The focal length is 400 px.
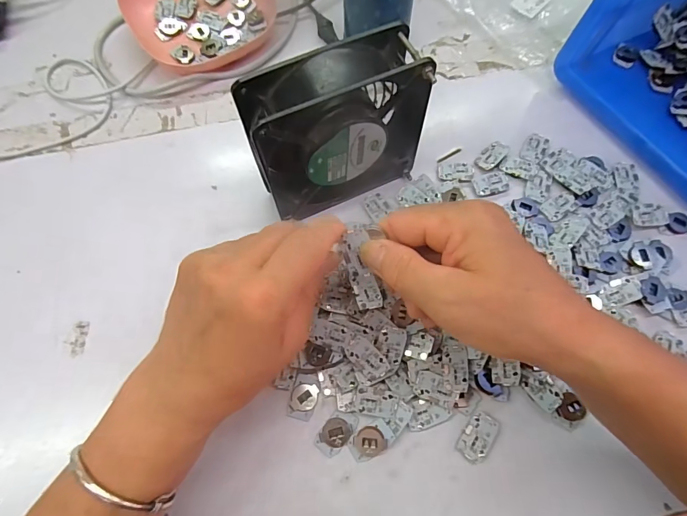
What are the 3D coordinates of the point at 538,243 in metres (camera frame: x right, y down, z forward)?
(0.148, -0.011, 0.306)

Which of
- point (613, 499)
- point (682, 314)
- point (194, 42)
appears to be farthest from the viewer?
point (194, 42)

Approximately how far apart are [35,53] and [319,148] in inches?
14.31

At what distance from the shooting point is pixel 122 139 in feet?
1.212

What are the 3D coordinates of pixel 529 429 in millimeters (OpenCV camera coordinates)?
(124, 114, 270)

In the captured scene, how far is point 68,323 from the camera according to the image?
0.304 m

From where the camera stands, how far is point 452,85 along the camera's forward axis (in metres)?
0.383

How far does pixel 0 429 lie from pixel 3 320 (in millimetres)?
79

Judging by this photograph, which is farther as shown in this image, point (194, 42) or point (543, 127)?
point (194, 42)

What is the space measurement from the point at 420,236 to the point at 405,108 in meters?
0.145

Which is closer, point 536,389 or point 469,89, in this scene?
point 536,389

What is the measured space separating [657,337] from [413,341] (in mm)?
175

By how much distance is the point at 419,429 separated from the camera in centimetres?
27.0

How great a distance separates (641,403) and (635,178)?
0.740 ft

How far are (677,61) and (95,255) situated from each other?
0.509m

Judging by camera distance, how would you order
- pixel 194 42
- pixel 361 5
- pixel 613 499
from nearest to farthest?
pixel 613 499 → pixel 361 5 → pixel 194 42

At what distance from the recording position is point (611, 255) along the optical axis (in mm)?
308

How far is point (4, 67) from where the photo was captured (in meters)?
0.408

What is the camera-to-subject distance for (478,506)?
0.255 meters

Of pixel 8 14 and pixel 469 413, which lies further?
pixel 8 14

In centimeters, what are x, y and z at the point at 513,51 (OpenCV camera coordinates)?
(16.5, -20.0, 39.2)

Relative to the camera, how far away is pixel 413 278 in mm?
202

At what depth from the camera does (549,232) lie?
317 millimetres
